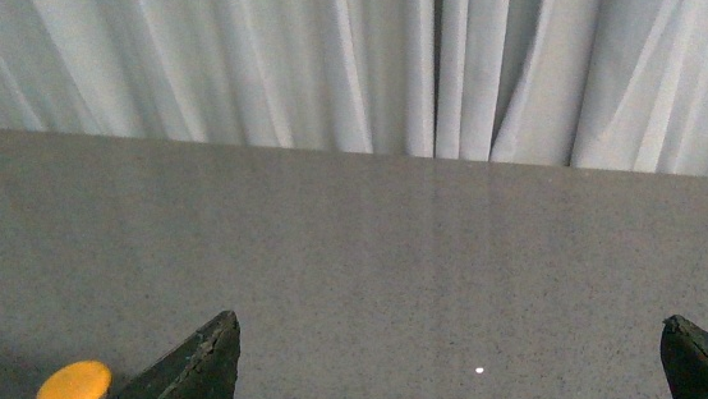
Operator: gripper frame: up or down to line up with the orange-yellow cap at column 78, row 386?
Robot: Down.
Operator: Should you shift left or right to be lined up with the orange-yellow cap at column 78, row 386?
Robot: left
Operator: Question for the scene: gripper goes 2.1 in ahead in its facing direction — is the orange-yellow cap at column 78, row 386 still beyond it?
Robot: Yes.
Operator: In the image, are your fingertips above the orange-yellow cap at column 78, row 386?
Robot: Yes.
